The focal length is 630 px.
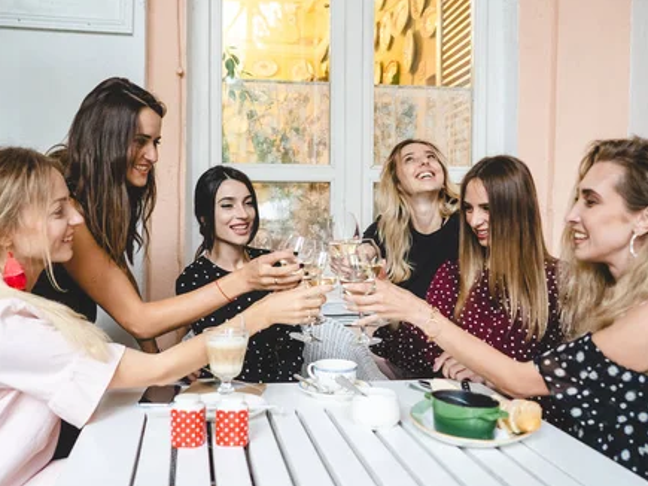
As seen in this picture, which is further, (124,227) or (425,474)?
(124,227)

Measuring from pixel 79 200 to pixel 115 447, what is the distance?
0.88 m

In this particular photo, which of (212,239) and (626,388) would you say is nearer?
(626,388)

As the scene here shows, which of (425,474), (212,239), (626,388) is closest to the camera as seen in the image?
(425,474)

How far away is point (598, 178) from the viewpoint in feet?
5.18

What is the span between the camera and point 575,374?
1414 mm

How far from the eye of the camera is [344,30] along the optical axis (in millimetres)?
3035

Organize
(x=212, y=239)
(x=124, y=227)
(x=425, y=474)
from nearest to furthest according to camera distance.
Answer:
(x=425, y=474)
(x=124, y=227)
(x=212, y=239)

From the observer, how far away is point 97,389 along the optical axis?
4.20 ft

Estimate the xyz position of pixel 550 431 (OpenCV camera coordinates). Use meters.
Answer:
(0.47, 0.39, 1.33)

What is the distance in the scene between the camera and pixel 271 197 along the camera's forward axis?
301cm

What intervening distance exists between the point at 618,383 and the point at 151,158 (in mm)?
1446

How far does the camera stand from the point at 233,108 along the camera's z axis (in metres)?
2.93

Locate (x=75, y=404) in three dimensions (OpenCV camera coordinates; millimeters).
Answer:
(-505, 328, 1257)

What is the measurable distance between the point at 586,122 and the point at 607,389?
2.07 metres

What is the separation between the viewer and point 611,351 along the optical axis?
1.38m

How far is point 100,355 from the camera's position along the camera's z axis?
4.29 ft

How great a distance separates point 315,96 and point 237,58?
41 cm

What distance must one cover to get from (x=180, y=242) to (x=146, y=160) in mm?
698

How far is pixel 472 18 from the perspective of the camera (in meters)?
3.21

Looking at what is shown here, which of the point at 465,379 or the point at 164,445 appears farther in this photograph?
the point at 465,379

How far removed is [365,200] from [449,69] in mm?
801

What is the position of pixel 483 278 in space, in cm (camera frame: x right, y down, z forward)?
(54, 12, 216)
